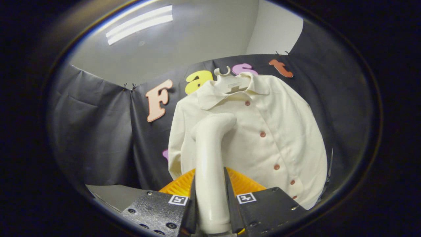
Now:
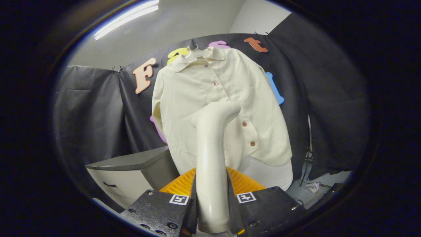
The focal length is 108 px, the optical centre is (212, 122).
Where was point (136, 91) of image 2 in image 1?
[149, 119]
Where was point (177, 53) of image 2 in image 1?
[197, 77]
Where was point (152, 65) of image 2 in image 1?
[167, 90]
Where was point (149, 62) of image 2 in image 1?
[165, 85]
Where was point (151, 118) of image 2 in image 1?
[164, 153]
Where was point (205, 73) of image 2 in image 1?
[247, 116]
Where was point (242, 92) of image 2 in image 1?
[295, 144]
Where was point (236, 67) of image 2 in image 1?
[285, 107]
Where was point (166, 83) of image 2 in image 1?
[188, 124]
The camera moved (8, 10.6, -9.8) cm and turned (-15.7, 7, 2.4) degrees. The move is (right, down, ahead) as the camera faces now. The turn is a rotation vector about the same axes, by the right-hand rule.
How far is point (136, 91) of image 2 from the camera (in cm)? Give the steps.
Same point in image 1: (149, 119)
Lens distortion: too large to triangulate
Depth by eye ~ 70.7 cm
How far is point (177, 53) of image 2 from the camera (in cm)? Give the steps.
Same point in image 1: (197, 77)
Lens distortion: too large to triangulate
Depth by eye ~ 72.3 cm
